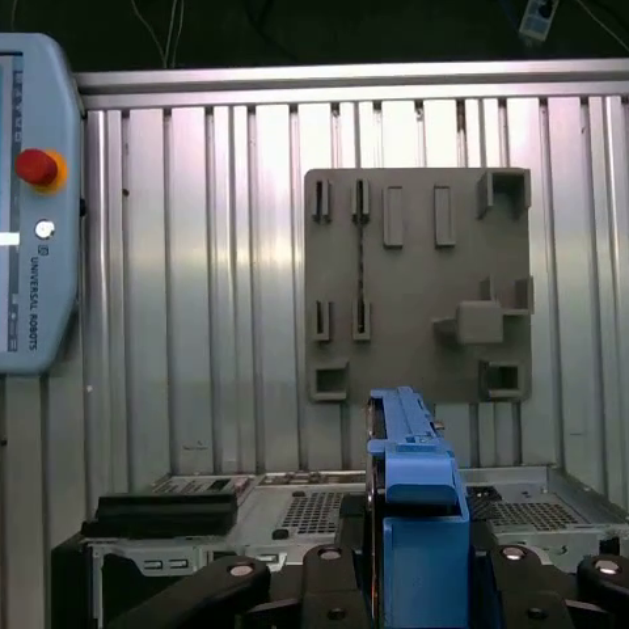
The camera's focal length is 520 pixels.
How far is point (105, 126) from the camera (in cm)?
49.2
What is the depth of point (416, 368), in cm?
47.9
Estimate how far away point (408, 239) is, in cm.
48.0
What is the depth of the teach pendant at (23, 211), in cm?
45.3
